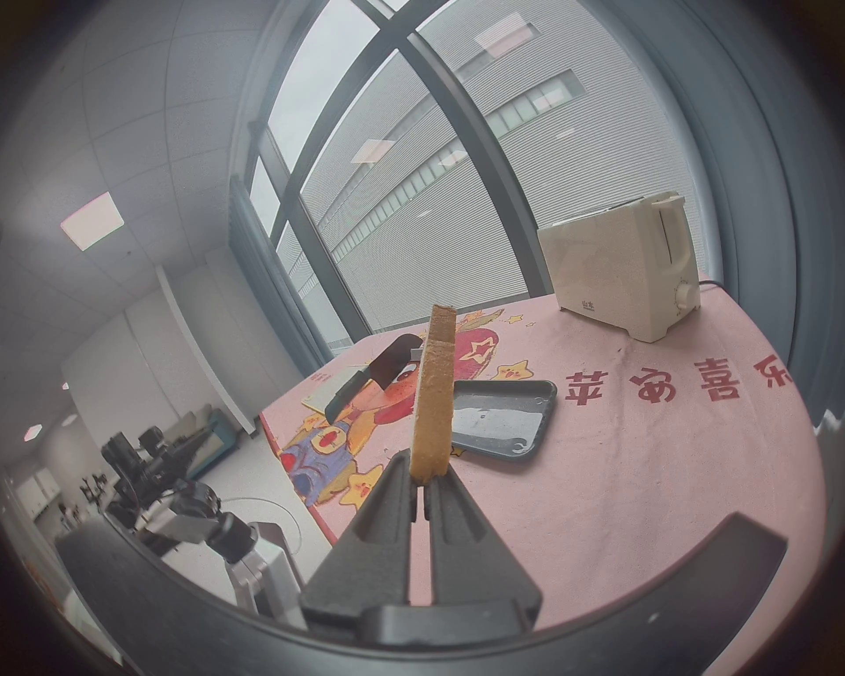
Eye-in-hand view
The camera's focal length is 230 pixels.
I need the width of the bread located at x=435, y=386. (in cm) 1.3 cm.
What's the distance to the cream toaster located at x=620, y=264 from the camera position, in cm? 20.9 cm.
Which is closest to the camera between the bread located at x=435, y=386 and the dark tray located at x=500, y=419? The bread.
